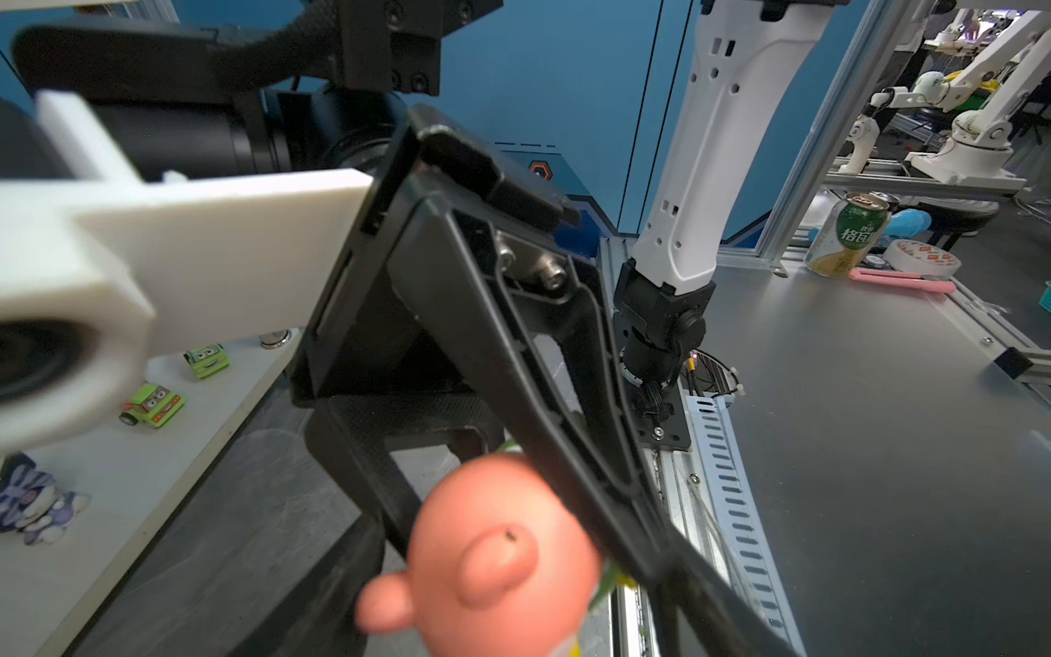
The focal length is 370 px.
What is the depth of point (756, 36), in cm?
22.3
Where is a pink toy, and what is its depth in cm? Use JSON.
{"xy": [494, 589], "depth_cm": 5.8}
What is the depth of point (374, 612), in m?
0.07
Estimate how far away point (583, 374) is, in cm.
9.9
